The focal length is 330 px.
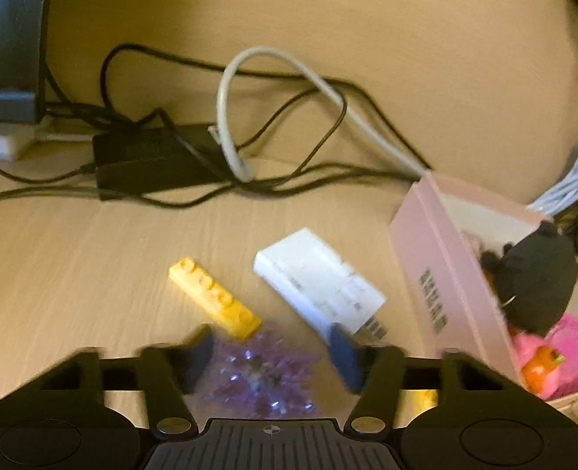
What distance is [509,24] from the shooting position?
20.8 centimetres

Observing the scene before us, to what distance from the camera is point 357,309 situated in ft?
0.64

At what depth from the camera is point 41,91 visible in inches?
4.87

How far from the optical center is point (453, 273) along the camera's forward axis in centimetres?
19.4

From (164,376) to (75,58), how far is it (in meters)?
0.30

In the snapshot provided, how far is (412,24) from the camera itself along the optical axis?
0.23m

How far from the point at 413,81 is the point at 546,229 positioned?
0.17 metres

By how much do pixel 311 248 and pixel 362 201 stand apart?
116 mm

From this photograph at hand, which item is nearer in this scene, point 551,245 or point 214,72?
point 551,245

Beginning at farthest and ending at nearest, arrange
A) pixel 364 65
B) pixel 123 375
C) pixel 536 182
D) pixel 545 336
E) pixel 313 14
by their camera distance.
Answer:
pixel 536 182 > pixel 364 65 > pixel 313 14 > pixel 545 336 > pixel 123 375

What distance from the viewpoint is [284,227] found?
0.840 ft

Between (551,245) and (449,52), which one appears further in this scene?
(449,52)

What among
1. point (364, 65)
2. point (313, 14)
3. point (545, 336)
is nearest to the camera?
point (545, 336)

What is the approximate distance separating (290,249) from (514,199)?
30.9 centimetres

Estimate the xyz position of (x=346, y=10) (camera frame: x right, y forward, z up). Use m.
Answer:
(0.048, 0.221, 0.181)

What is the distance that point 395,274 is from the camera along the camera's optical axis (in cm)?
25.4

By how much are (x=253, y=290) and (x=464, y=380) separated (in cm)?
14.9

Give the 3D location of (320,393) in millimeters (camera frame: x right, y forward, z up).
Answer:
(18, 168, -86)

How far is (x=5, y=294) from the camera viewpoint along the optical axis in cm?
14.6

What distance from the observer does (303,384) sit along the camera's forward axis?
0.17 meters

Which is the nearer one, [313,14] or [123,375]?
[123,375]

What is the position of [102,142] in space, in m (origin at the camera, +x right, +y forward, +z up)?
(-0.144, 0.224, 0.074)

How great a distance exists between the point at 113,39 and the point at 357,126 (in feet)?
0.76
